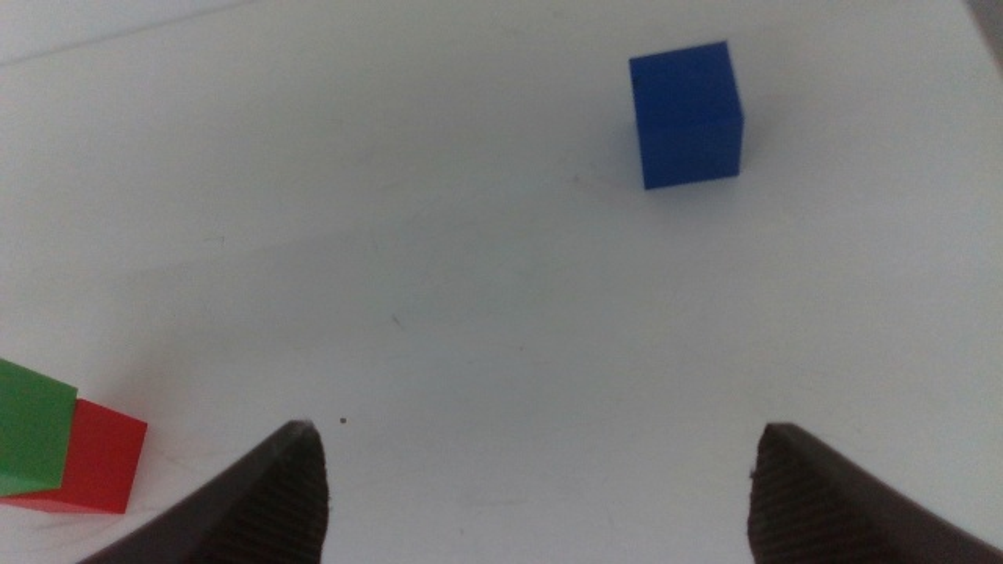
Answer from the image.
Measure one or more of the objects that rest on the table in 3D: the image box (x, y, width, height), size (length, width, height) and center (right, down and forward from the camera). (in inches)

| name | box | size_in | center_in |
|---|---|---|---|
| blue cube | [630, 42, 114, 148] | [2.1, 2.0, 2.1] | [3.9, -3.4, 15.3] |

